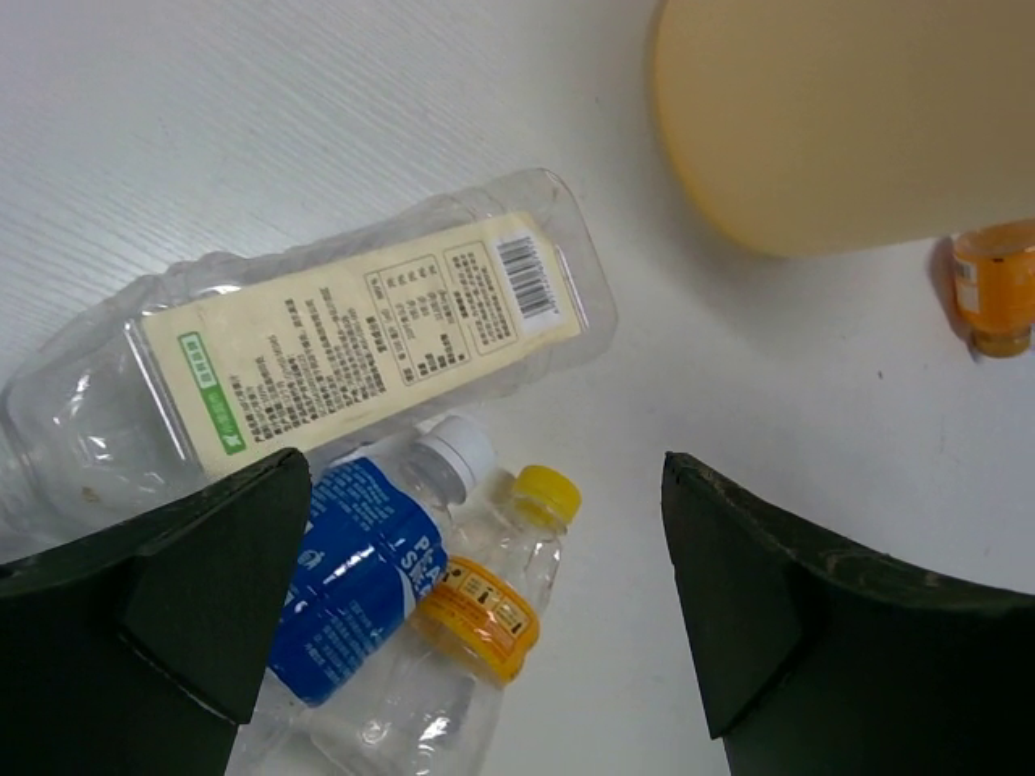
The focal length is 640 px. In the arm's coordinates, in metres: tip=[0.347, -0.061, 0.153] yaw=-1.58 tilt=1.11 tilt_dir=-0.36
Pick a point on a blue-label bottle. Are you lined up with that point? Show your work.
Blue-label bottle: at (364, 574)
Going straight down, the gripper lands at: (342, 466)
Offset right in the image ≈ 0.002 m
Offset up in the image ≈ -0.036 m
Image right, in the arm's axes = (cos(yaw), sin(yaw)) = (cos(-1.58), sin(-1.58)) = (-0.009, -1.000)
Image up, in the arm's axes = (-sin(yaw), cos(yaw)) = (1.000, -0.009)
Move = offset right × image right + offset up × image up = 0.002 × (-0.009, -1.000) + (-0.036) × (1.000, -0.009) = (-0.036, -0.002) m
Target = tip + move = (0.347, -0.061) + (-0.036, -0.002) = (0.311, -0.063) m
Length of the move = √((-0.036)² + (-0.002)²) = 0.036 m
Lined up (within 0.02 m)? 0.036 ≥ 0.02, so no
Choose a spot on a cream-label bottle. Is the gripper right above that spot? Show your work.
Cream-label bottle: at (356, 332)
Going straight down, the gripper lands at: (342, 466)
Offset right in the image ≈ -0.010 m, ignoring height (the point only appears right of the landing spot because of the viewpoint)
Offset up in the image ≈ 0.041 m
Image right, in the arm's axes = (cos(yaw), sin(yaw)) = (cos(-1.58), sin(-1.58)) = (-0.009, -1.000)
Image up, in the arm's axes = (-sin(yaw), cos(yaw)) = (1.000, -0.009)
Move = offset right × image right + offset up × image up = -0.010 × (-0.009, -1.000) + 0.041 × (1.000, -0.009) = (0.041, 0.010) m
Target = tip + move = (0.347, -0.061) + (0.041, 0.010) = (0.388, -0.051) m
Length of the move = √(0.041² + 0.010²) = 0.042 m
Lined up (within 0.02 m)? 0.042 ≥ 0.02, so no
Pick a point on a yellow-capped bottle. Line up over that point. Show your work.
Yellow-capped bottle: at (505, 558)
Going straight down, the gripper lands at: (342, 466)
Offset right in the image ≈ 0.097 m
Offset up in the image ≈ -0.045 m
Image right, in the arm's axes = (cos(yaw), sin(yaw)) = (cos(-1.58), sin(-1.58)) = (-0.009, -1.000)
Image up, in the arm's axes = (-sin(yaw), cos(yaw)) = (1.000, -0.009)
Move = offset right × image right + offset up × image up = 0.097 × (-0.009, -1.000) + (-0.045) × (1.000, -0.009) = (-0.046, -0.097) m
Target = tip + move = (0.347, -0.061) + (-0.046, -0.097) = (0.301, -0.158) m
Length of the move = √((-0.046)² + (-0.097)²) = 0.107 m
Lined up already (within 0.02 m)? 0.107 ≥ 0.02, so no
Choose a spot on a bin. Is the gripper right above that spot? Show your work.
Bin: at (841, 113)
Going straight down, the gripper lands at: (342, 466)
Offset right in the image ≈ 0.208 m
Offset up in the image ≈ 0.165 m
Image right, in the arm's axes = (cos(yaw), sin(yaw)) = (cos(-1.58), sin(-1.58)) = (-0.009, -1.000)
Image up, in the arm's axes = (-sin(yaw), cos(yaw)) = (1.000, -0.009)
Move = offset right × image right + offset up × image up = 0.208 × (-0.009, -1.000) + 0.165 × (1.000, -0.009) = (0.163, -0.209) m
Target = tip + move = (0.347, -0.061) + (0.163, -0.209) = (0.510, -0.270) m
Length of the move = √(0.163² + (-0.209)²) = 0.265 m
Lined up (within 0.02 m)? 0.265 ≥ 0.02, so no
